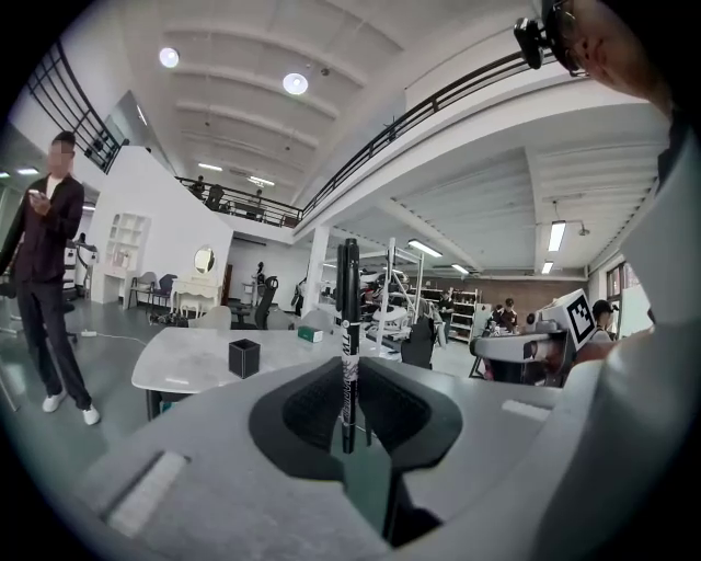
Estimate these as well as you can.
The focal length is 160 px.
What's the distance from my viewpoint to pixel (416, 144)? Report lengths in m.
1.42 m
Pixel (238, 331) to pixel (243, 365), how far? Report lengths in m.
0.61 m
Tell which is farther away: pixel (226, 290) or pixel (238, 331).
pixel (226, 290)
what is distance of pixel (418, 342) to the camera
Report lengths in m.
1.53 m
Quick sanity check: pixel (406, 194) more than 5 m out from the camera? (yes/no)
no
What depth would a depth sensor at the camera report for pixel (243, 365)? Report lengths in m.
0.51 m
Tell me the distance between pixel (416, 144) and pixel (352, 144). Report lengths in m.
3.07 m
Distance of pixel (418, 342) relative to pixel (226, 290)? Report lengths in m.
5.47 m
